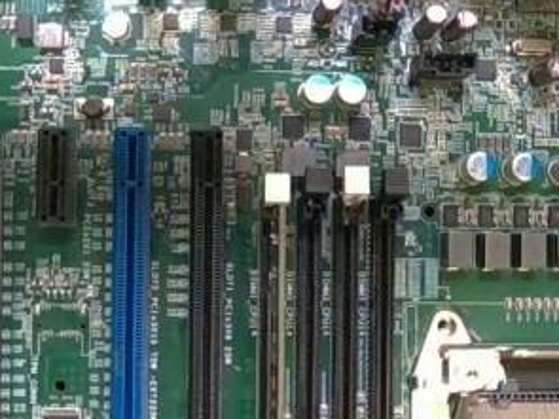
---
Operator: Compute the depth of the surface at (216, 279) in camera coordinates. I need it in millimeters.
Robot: 201
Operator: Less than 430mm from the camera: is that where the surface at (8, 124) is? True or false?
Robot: true
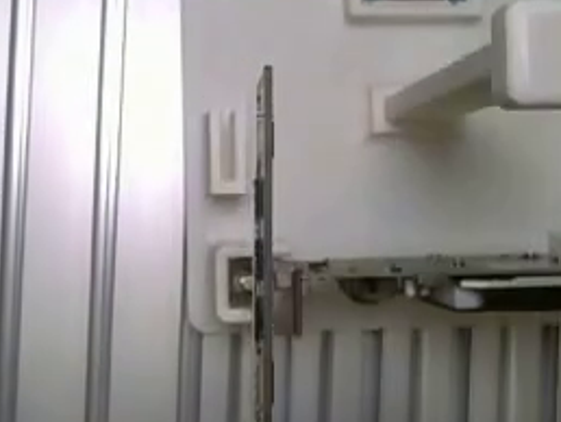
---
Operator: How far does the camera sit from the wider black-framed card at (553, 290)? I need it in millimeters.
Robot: 309
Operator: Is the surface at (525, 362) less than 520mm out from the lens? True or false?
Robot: true
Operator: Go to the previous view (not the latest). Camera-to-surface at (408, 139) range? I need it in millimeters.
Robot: 217
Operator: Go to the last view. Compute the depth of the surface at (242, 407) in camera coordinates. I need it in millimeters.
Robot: 374
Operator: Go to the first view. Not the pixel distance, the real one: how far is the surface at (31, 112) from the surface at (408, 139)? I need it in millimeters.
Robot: 107
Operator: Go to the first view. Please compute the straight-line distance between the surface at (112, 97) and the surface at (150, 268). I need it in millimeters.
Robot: 49
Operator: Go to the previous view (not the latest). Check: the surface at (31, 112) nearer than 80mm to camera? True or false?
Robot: false
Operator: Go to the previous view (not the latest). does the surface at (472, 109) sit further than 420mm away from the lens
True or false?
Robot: false
